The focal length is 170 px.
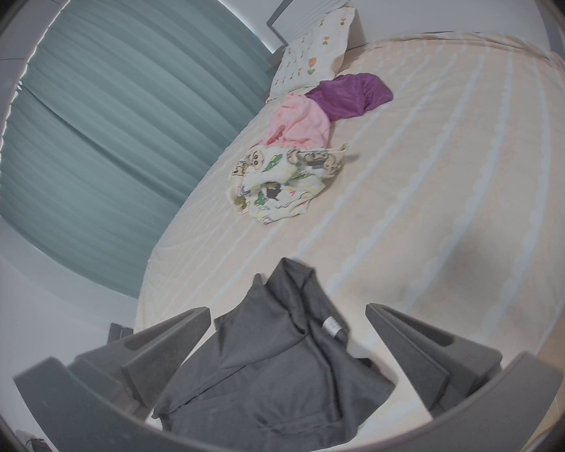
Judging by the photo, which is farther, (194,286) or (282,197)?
(194,286)

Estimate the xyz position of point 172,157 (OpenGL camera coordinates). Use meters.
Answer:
(-0.967, 0.594, -1.277)

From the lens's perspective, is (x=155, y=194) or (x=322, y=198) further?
(x=155, y=194)

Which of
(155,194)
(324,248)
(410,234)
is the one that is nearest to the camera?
(410,234)

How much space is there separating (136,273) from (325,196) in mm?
2500

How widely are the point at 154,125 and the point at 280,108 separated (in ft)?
4.385

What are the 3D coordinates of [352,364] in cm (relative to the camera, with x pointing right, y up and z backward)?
(7.1, -14.2, -13.7)

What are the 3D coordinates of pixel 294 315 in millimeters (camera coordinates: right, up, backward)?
(15, -113, -200)

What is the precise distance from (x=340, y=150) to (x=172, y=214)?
5.799 ft

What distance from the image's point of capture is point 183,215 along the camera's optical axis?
38.78 inches

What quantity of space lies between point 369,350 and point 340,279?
0.087 metres

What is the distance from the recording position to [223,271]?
0.374m

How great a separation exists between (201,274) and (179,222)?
70.5 cm

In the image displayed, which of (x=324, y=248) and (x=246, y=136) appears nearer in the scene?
(x=324, y=248)

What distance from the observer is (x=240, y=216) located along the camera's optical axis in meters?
0.446

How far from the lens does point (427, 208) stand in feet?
0.526

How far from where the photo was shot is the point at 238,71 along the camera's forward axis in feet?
3.630

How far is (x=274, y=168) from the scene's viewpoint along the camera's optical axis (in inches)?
10.85

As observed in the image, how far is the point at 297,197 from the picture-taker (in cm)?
29.6

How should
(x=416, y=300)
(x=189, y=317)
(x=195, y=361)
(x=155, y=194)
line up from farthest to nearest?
1. (x=155, y=194)
2. (x=195, y=361)
3. (x=416, y=300)
4. (x=189, y=317)

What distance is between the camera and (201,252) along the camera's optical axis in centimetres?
51.2

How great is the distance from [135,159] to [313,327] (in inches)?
69.61

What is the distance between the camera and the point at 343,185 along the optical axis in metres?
0.263
